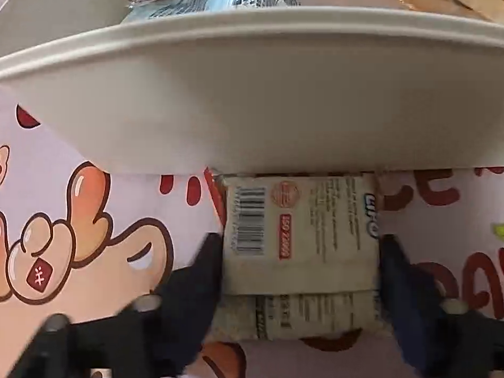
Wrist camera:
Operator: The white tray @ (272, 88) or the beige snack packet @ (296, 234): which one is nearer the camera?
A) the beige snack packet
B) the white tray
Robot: B) the white tray
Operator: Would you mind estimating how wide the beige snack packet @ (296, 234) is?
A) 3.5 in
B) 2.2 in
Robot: B) 2.2 in
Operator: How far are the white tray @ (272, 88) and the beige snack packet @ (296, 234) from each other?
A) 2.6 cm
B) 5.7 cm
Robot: B) 5.7 cm
